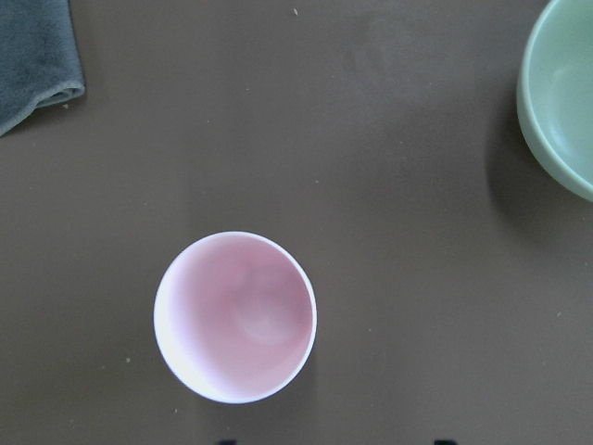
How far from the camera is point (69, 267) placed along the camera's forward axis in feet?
0.990

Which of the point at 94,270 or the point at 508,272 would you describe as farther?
the point at 94,270

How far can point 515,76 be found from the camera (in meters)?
0.269

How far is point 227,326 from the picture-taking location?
0.899ft

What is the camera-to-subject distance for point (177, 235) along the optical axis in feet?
0.959

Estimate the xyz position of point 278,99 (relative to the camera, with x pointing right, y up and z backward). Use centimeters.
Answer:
(-1.3, 8.3, -29.1)

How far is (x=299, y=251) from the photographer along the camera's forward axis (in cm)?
27.9

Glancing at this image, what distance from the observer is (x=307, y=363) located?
0.271m

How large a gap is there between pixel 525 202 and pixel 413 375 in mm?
125

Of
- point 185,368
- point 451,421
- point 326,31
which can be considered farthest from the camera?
point 326,31

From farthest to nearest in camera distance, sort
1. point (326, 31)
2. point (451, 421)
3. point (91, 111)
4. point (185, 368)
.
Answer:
point (91, 111) > point (326, 31) > point (451, 421) > point (185, 368)

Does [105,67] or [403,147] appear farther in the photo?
[105,67]

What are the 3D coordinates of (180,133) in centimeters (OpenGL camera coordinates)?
(-8.2, 6.1, -30.0)

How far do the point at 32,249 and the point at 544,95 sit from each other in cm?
35.4

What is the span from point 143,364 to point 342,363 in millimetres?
133

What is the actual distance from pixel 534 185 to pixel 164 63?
26.0 centimetres

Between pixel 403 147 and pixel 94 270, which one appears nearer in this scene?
pixel 403 147

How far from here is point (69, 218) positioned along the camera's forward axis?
30.6 centimetres

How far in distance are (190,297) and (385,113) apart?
0.548 ft

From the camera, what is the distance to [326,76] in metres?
0.288

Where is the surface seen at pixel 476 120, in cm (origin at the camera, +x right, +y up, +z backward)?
(11.3, 6.3, -27.0)

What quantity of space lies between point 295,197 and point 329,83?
79 mm

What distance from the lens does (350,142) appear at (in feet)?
0.921
